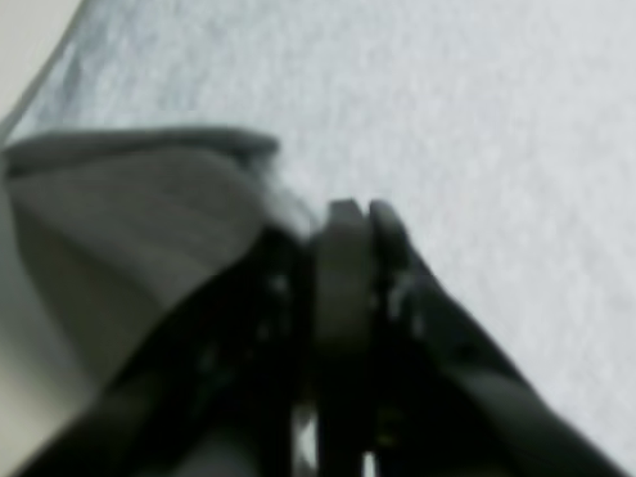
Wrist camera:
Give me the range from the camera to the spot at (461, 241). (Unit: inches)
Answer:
approximately 9.8in
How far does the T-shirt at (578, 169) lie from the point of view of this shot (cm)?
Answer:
approximately 28.0cm
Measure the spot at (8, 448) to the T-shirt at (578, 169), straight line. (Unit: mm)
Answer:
approximately 225mm
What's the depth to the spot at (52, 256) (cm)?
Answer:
approximately 19.5cm
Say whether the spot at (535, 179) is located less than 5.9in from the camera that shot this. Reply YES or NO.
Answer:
NO
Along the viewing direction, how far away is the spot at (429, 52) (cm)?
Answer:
approximately 27.6cm
